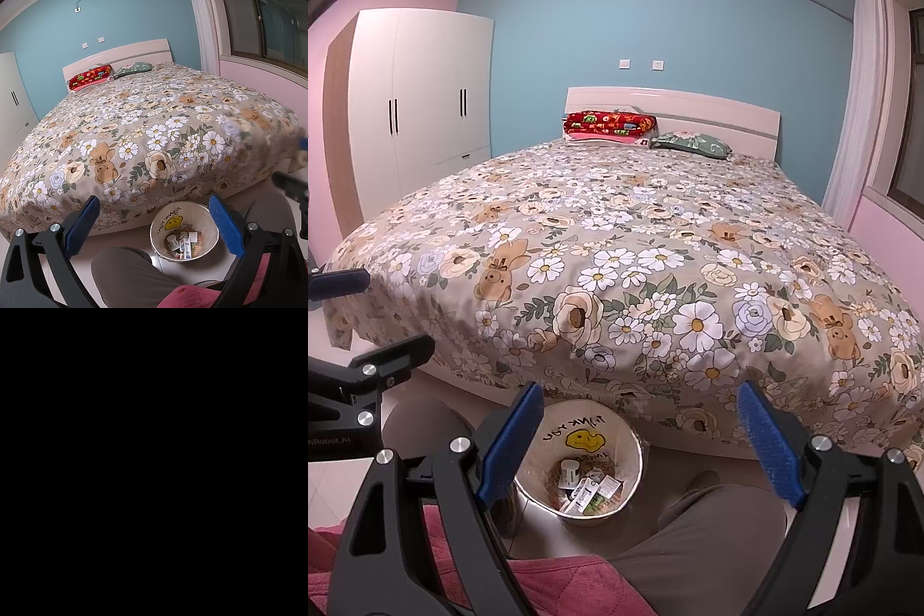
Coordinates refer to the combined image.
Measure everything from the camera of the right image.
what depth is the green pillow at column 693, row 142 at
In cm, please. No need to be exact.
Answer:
175 centimetres
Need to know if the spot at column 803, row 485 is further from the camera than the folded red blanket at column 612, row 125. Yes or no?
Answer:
no
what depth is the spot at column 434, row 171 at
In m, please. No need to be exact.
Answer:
1.95 metres
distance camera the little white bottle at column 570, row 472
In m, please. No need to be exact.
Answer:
0.65 metres
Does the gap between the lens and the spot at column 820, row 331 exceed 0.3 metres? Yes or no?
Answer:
yes
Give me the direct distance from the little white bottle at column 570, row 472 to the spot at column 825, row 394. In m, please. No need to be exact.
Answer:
0.60 metres
